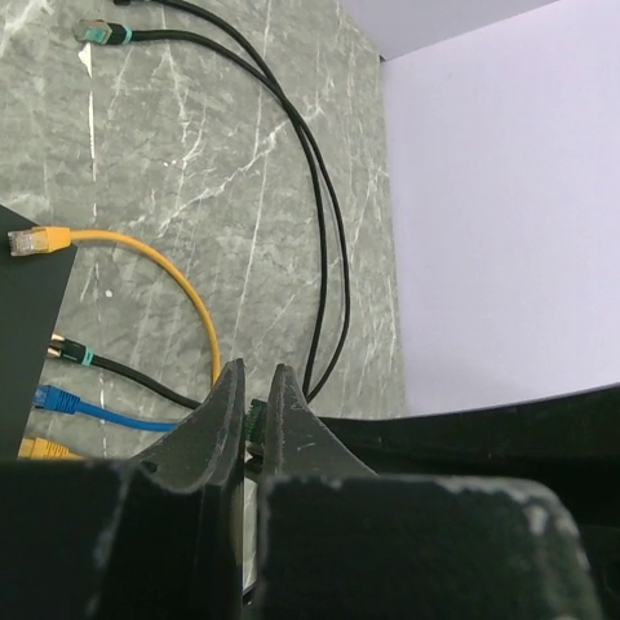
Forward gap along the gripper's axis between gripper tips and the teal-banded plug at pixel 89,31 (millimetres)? It's 279 millimetres.
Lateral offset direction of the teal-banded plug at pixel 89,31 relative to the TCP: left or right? I'd say left.
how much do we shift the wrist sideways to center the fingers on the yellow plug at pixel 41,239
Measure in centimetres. 11.8 centimetres to the left, more or less.
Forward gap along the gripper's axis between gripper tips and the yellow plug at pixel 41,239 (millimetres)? I'd say 108 millimetres.
